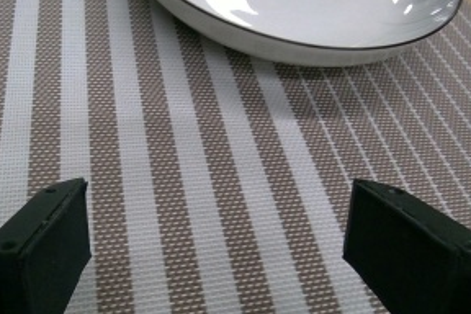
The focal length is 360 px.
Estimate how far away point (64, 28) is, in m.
0.172
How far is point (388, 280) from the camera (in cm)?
8.0
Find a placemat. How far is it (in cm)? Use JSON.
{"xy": [200, 197], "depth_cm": 13.4}
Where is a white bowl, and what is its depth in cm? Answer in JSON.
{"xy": [306, 15], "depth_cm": 20.0}
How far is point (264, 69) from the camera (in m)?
0.174
